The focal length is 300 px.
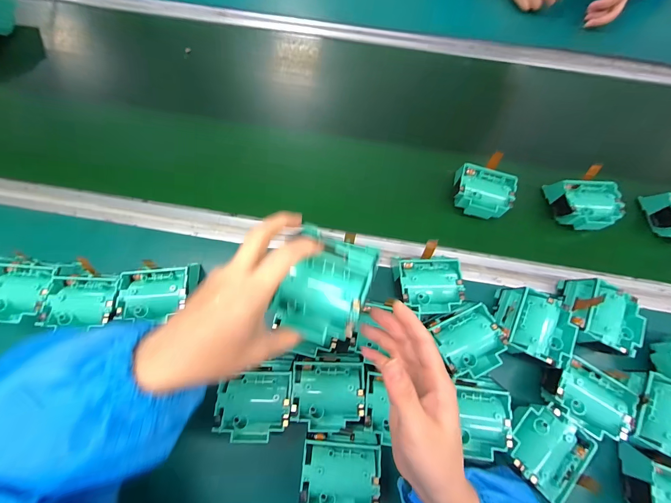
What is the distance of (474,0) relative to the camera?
2.160 ft

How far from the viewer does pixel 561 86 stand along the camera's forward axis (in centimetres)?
61.4

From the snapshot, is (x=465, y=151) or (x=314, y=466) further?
(x=465, y=151)

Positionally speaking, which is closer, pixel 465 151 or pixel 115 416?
pixel 115 416

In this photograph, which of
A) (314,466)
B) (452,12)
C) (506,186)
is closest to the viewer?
(314,466)

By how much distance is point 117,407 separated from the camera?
0.568 feet

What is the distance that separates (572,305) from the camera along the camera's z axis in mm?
360

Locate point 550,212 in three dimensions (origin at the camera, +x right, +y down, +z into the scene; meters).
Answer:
(0.318, -0.058, 0.438)

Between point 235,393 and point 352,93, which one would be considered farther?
point 352,93

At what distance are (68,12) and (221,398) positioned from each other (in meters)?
0.849

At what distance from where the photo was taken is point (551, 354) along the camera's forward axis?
12.84 inches

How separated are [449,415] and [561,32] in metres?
0.779

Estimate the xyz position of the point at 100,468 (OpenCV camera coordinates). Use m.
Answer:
(-0.135, 0.125, 0.171)

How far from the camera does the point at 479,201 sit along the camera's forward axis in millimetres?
401

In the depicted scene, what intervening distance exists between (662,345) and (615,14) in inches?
24.81

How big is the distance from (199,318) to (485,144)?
2.453 feet

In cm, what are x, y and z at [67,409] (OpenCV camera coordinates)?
(-15.3, 9.1, 17.0)

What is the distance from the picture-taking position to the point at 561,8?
59.2 centimetres

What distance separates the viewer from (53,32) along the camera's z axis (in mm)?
623

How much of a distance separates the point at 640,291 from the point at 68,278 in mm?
721

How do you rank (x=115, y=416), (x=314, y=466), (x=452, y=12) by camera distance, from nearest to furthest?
(x=115, y=416), (x=314, y=466), (x=452, y=12)

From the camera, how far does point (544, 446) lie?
0.291 m

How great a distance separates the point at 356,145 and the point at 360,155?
0.096ft
